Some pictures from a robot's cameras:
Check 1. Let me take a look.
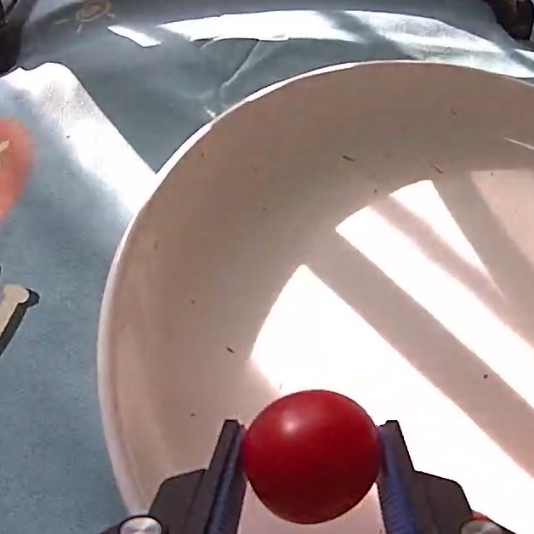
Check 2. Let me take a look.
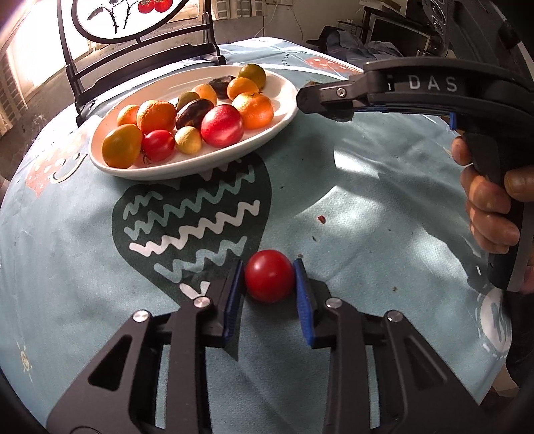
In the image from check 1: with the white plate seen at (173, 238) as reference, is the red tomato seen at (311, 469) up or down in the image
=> Down.
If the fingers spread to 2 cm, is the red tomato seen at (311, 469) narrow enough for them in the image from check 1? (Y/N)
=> N.
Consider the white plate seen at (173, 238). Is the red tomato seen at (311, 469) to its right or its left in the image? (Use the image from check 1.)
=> Right.
